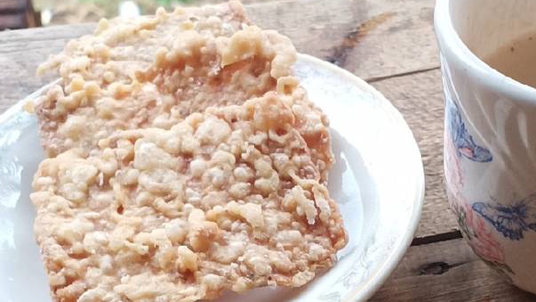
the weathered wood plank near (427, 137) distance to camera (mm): 397
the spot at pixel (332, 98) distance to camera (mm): 394
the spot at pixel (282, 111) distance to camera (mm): 353
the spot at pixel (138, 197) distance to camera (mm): 344
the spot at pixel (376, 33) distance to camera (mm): 438
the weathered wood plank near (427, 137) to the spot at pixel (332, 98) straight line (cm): 3.5
